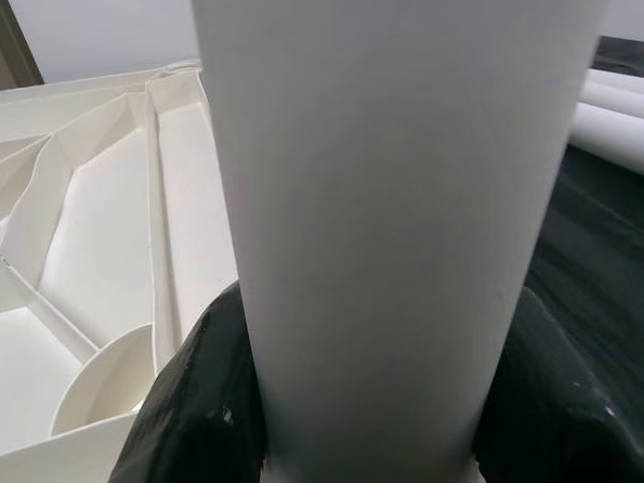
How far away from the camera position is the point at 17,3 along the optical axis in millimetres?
436

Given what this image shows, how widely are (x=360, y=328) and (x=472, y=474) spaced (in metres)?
0.036

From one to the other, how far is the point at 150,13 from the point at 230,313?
0.501 metres

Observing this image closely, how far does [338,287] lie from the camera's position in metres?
0.052

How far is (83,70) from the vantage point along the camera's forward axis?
0.478 meters

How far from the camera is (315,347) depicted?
2.16 inches

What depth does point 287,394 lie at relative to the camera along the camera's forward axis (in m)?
0.060

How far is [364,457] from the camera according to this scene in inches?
2.42

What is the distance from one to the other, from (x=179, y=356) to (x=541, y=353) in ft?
0.164

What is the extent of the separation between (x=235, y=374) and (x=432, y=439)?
0.028 m

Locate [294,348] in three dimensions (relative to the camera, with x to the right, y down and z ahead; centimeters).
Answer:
(-0.3, 1.4, 5.6)

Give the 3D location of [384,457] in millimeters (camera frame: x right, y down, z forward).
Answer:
(9, 30, 61)

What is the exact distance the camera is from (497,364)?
0.200 ft

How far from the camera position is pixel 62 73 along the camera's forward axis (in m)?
0.475

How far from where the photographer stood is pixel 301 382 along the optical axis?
0.190ft

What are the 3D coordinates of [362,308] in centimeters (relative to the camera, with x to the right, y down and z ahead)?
(0.5, 0.8, 5.2)
